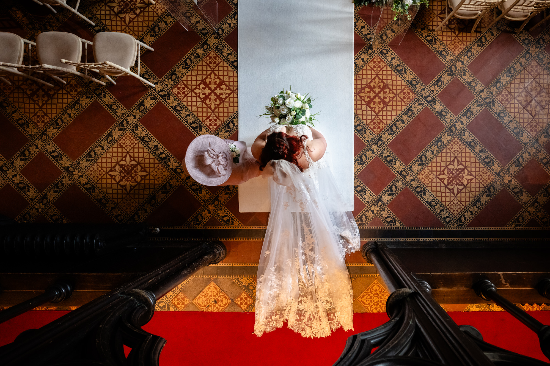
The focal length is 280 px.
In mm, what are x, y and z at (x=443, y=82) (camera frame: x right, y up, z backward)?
(2129, 1274, -3490)

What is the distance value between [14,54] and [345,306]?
4463 mm

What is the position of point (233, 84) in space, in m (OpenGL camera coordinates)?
(-0.53, 1.25, -3.50)

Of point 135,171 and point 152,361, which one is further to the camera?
point 135,171

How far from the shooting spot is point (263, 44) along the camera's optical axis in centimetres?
347

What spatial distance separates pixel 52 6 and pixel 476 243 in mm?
6114

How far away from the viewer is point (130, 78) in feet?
11.6

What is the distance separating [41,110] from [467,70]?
17.8ft

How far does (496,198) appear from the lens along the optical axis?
11.5 ft

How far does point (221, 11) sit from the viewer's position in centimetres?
350

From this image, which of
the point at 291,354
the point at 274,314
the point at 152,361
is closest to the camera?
the point at 152,361

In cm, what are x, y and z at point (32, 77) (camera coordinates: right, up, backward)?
(-291, 128, -332)

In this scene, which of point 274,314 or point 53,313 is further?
point 53,313

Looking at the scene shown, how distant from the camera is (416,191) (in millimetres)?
3520

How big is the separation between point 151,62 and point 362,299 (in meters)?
4.01

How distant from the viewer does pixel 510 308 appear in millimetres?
1690

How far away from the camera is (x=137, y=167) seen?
3.54 metres

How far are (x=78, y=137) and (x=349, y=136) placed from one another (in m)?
3.46

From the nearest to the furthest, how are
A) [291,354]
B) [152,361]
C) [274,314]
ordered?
[152,361] → [274,314] → [291,354]

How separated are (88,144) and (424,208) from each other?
14.3ft

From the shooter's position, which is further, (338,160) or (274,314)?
(338,160)

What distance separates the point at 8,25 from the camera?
3475 millimetres

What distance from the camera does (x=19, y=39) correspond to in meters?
3.11
